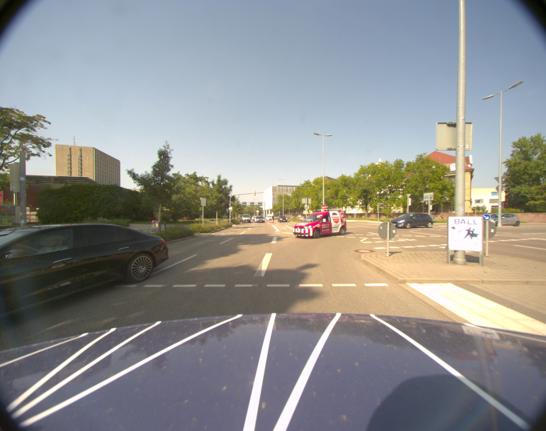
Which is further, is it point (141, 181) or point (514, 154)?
point (514, 154)

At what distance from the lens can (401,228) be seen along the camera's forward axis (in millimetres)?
18829

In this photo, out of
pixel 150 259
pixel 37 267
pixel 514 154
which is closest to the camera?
pixel 37 267

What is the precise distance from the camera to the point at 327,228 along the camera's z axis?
41.7 ft

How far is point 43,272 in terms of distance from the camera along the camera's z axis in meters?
3.07

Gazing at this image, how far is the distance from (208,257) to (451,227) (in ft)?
26.3

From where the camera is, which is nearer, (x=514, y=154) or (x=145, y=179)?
(x=145, y=179)

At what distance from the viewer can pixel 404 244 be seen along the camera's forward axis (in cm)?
1023

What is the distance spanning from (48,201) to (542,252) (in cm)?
4547

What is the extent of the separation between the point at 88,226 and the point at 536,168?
301 feet

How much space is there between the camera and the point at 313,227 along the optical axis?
1225cm

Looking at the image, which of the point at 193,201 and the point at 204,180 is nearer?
the point at 193,201

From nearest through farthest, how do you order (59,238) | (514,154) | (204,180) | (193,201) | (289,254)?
(59,238) < (289,254) < (193,201) < (204,180) < (514,154)

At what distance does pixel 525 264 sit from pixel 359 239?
7.07 metres

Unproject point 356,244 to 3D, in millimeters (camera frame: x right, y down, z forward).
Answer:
(4464, 1443, 10404)

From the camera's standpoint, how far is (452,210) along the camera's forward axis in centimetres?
6052

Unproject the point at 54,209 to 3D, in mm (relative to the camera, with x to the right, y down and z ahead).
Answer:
(-30499, -1129, 26621)

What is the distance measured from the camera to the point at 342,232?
13650 mm

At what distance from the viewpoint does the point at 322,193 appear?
242ft

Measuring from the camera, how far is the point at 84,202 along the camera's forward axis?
27922 mm

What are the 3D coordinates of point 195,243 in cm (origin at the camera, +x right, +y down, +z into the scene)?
(-489, 163, 1196)

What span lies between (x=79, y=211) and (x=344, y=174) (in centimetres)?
6861

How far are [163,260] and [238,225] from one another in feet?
88.8
